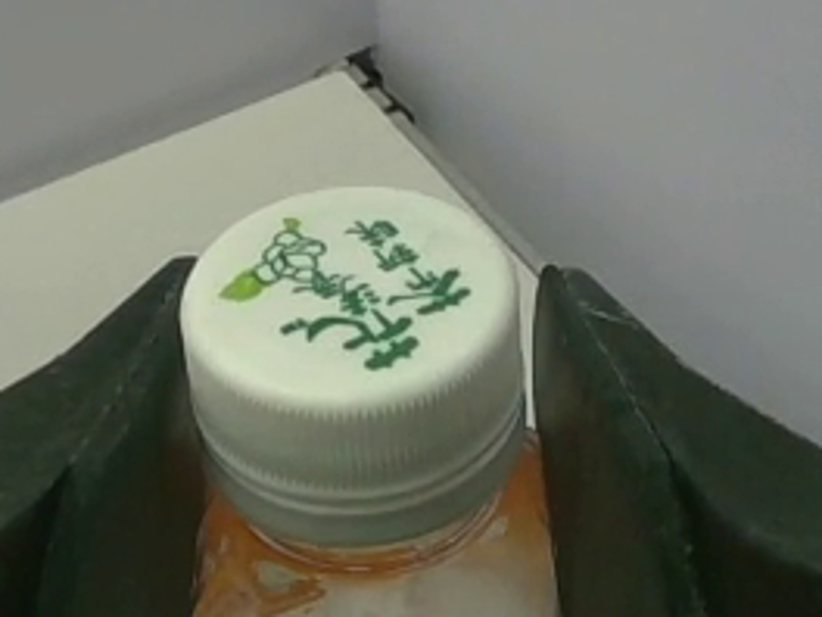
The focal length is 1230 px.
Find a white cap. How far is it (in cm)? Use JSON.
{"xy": [350, 316], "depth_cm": 10.9}
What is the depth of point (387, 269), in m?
0.114
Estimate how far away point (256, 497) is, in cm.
10.8
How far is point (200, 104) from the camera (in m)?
0.774
